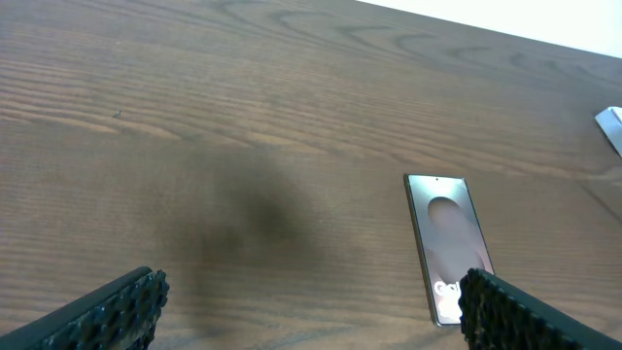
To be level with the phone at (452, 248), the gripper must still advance 19 centimeters.
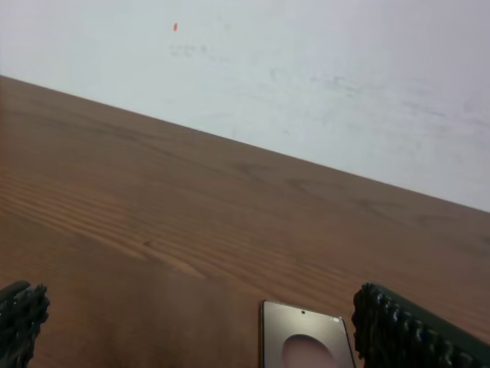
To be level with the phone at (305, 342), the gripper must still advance 12 centimeters.
